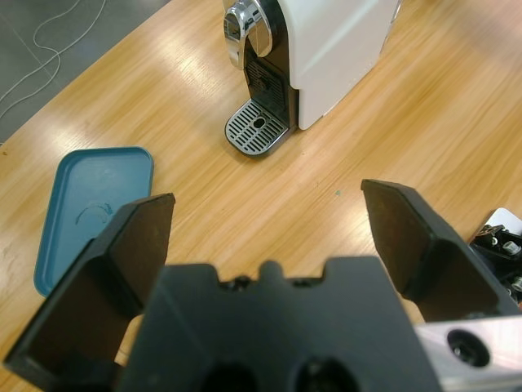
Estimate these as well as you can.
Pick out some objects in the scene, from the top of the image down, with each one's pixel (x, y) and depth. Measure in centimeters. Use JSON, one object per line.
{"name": "white coffee machine", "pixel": [298, 60], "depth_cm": 24.5}
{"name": "blue plastic tray", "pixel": [90, 186], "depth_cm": 40.3}
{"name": "black mechanical part", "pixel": [425, 259], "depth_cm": 7.3}
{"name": "black mechanical part", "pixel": [72, 341], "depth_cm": 6.0}

